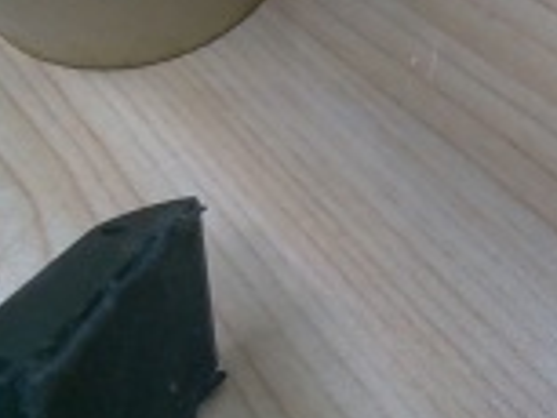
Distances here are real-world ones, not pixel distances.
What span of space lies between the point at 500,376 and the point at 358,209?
3.1 centimetres

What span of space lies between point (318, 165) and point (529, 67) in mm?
36

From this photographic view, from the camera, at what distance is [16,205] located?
12.3 cm

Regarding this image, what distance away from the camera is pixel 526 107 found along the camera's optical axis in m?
0.114

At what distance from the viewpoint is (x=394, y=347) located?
102 millimetres

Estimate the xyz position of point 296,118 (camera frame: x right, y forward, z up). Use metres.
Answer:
(0.003, 0.121, 0.014)

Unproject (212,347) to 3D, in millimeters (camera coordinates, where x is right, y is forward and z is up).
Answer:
(-7, 103, -17)

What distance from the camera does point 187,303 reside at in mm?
89

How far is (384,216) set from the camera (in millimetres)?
111

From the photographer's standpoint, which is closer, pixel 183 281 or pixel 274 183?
pixel 183 281

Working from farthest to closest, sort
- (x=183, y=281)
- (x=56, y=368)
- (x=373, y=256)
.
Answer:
(x=373, y=256) → (x=183, y=281) → (x=56, y=368)

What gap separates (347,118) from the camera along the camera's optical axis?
119 millimetres

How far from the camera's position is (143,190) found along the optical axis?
120 millimetres

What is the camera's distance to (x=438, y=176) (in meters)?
0.112

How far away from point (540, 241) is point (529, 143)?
0.052 ft

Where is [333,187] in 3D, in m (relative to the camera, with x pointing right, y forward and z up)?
(0.008, 0.114, 0.003)

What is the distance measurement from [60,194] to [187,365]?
0.144ft

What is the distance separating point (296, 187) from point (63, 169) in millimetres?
34

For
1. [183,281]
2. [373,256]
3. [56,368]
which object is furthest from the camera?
[373,256]

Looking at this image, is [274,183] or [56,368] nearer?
[56,368]

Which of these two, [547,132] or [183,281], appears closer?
[183,281]

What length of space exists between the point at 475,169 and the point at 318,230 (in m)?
0.024

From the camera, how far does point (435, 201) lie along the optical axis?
0.361 ft
